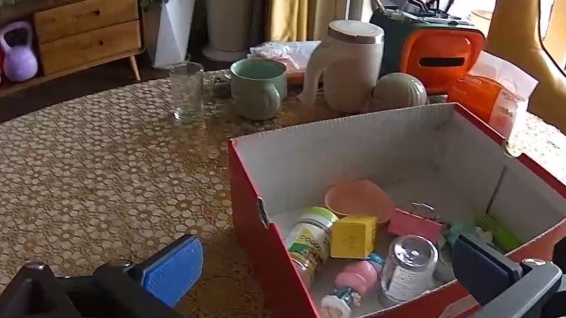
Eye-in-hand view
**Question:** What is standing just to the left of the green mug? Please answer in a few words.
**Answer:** A clear drinking glass.

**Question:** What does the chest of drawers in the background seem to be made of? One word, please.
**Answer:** Wood

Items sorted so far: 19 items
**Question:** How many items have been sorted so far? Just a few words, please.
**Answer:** 19 items

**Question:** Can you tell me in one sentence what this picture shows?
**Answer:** An open red box holding small colourful items sits on a patterned tabletop, with a mug, a glass and other household things behind it and gripper fingers at the front.

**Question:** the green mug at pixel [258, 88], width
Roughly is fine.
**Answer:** about 82 mm

